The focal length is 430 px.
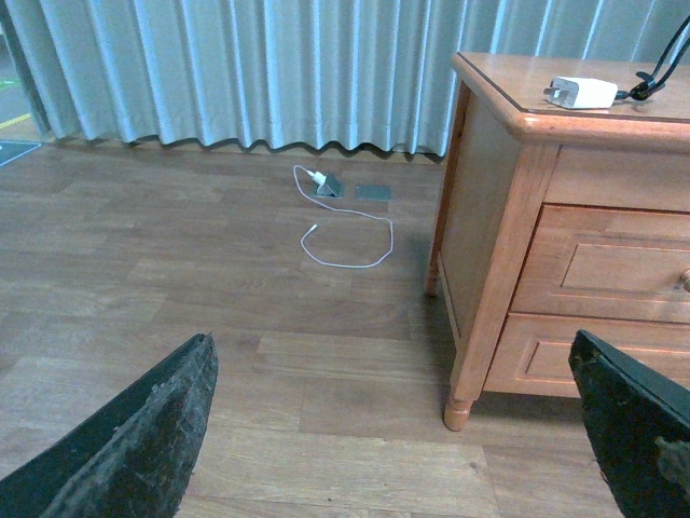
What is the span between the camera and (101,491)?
6.5 cm

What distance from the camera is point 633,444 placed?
0.254ft

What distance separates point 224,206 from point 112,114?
0.78m

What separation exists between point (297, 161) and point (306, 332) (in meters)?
0.96

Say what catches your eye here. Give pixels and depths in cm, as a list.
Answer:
- white-cabled charger (318, 177): 144.2 cm
- wooden floor (163, 271): 103.4 cm

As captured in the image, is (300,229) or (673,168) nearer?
(673,168)

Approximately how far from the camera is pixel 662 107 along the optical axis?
430mm

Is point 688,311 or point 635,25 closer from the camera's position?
point 688,311

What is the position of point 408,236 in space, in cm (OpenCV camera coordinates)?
(17.8, -7.9, 121.1)

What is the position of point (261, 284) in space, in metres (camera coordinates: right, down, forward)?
(-0.194, 0.045, 1.008)

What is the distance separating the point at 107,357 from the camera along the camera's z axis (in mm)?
807

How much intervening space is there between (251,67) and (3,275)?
1050mm

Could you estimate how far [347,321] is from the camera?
916 millimetres

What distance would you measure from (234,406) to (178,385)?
69.5cm

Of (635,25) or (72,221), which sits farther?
(635,25)

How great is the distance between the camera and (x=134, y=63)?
5.172 ft

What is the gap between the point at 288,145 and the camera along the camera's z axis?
1.74m

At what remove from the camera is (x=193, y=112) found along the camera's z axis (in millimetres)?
1670
